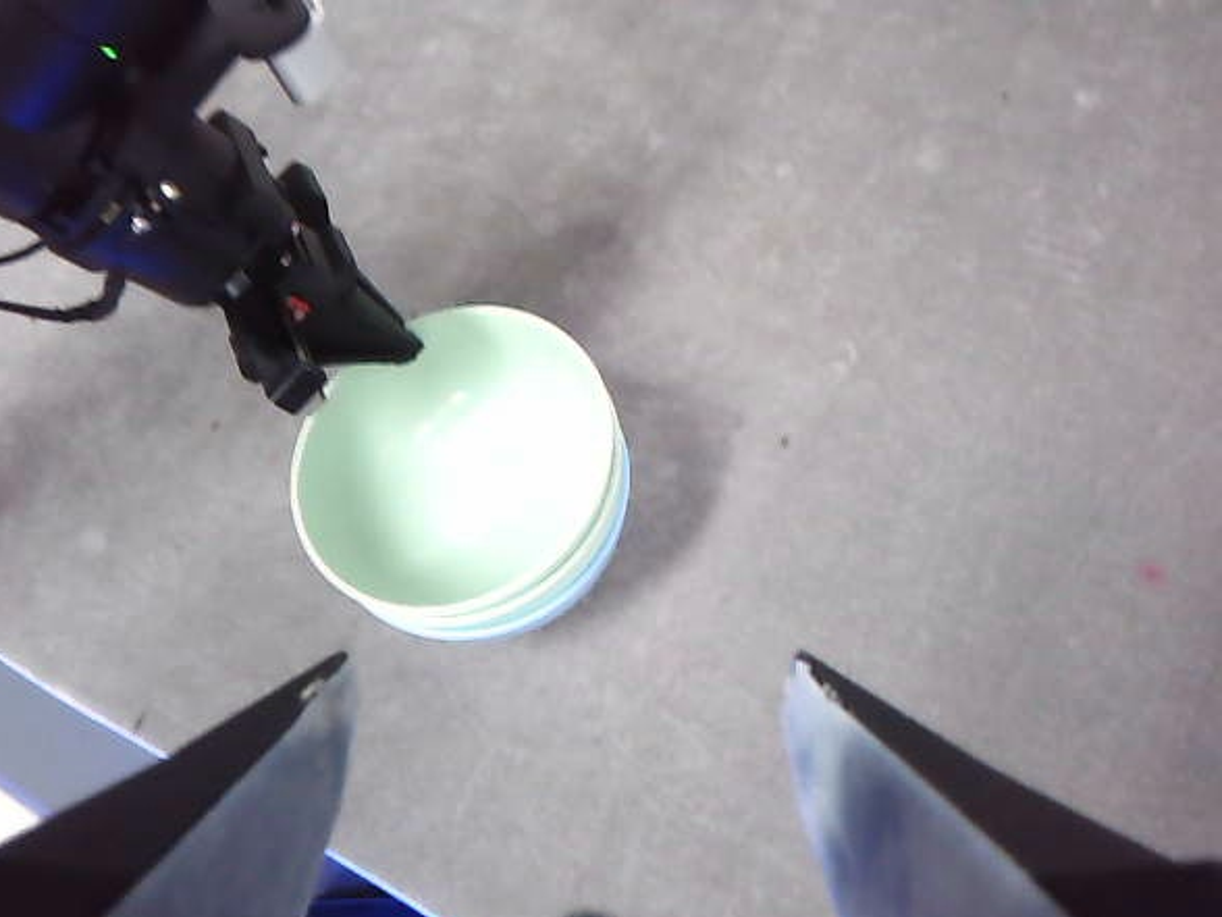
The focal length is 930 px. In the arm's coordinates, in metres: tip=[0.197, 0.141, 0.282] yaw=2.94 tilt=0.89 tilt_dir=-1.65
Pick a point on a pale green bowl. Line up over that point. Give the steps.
Pale green bowl: at (454, 473)
Spot straight below the gripper: (666, 894)
Gap right in the picture ≈ -0.088 m
Gap up in the picture ≈ 0.174 m
Picture right, in the arm's axes = (cos(yaw), sin(yaw)) = (cos(2.94), sin(2.94)) = (-0.980, 0.200)
Picture up, in the arm's axes = (-sin(yaw), cos(yaw)) = (-0.200, -0.980)
Move = gap right · picture right + gap up · picture up = -0.088 · (-0.980, 0.200) + 0.174 · (-0.200, -0.980) = (0.051, -0.188) m
Goal = tip + move = (0.197, 0.141) + (0.051, -0.188) = (0.248, -0.047) m
Length of the move = √(0.051² + (-0.188)²) = 0.195 m
Lined up already (within 0.02 m)? 0.195 ≥ 0.02, so no
